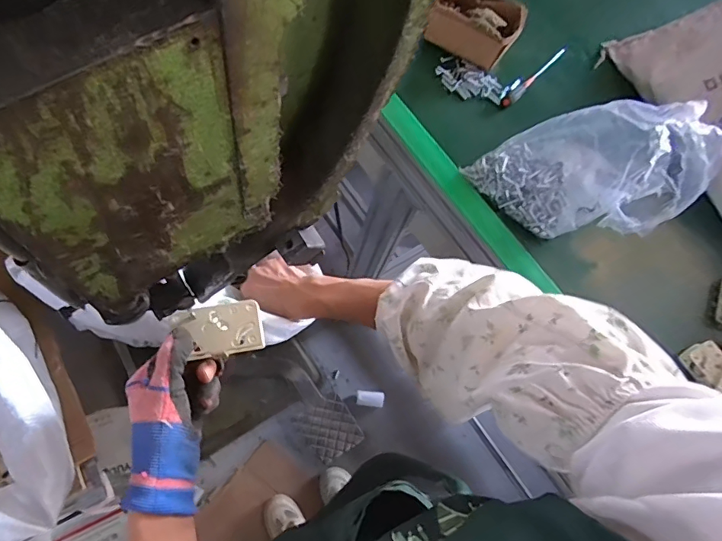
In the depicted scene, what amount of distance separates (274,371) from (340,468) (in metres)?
0.35

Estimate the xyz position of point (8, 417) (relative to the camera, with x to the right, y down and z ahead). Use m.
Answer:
(-0.307, 0.128, 0.354)

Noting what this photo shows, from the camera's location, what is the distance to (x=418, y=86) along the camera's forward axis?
81.6 cm

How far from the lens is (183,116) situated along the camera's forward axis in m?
0.14

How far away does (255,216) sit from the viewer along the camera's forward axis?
223 millimetres

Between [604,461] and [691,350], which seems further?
[691,350]

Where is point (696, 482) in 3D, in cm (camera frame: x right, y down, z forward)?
(14.5, 9.5, 22.2)

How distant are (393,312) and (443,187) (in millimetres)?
375

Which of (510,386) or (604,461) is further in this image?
(510,386)

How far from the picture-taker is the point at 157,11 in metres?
0.12

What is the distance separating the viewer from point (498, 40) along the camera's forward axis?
0.82 meters

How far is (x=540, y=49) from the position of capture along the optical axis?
885 mm

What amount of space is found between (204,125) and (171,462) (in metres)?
0.28

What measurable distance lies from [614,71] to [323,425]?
0.96m

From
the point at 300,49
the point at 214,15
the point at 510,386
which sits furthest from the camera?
the point at 510,386

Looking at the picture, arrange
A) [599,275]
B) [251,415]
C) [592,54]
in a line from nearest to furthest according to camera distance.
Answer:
[599,275]
[592,54]
[251,415]

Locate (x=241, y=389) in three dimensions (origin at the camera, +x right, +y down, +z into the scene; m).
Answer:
(-0.329, 0.326, 1.205)

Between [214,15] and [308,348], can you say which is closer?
[214,15]

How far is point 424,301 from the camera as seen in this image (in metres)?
0.41

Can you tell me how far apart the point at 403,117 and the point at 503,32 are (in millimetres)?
213

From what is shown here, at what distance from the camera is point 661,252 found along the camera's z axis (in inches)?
31.17

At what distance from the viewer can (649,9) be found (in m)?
1.04

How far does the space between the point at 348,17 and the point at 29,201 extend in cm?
14.2
